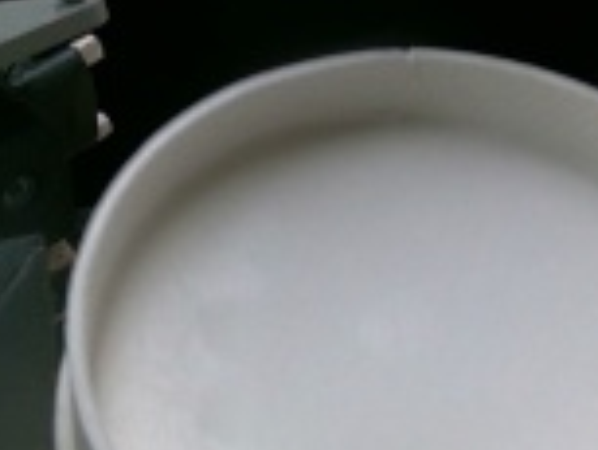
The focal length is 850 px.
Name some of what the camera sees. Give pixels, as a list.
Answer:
- cup [467,389]

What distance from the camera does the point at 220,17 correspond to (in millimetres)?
1203

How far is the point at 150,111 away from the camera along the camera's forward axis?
1.213 m

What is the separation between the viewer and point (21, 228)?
0.164m

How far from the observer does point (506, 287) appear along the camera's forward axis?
3.31 inches

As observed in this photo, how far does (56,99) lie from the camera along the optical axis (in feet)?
0.542

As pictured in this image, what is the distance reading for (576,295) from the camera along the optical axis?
0.084m
